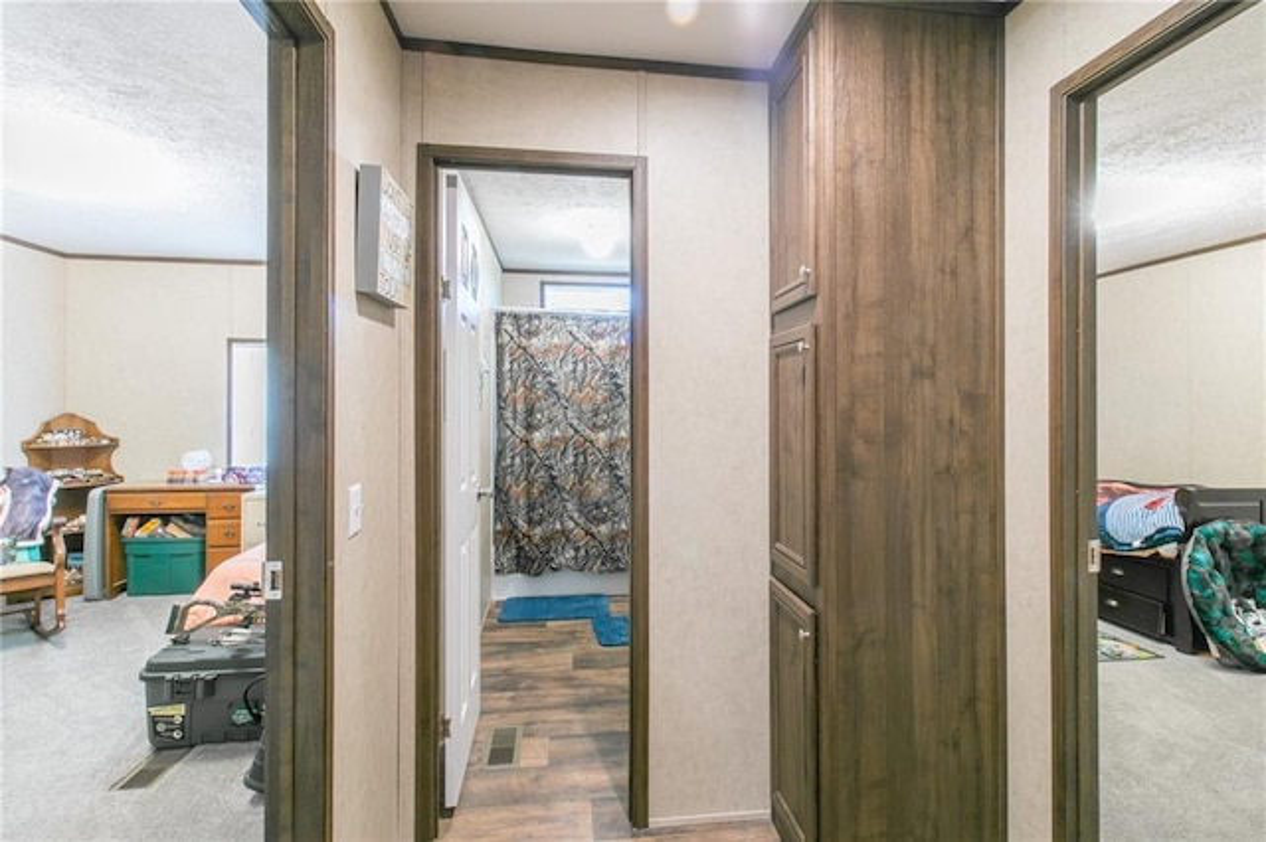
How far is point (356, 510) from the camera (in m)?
1.501
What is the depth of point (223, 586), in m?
1.471
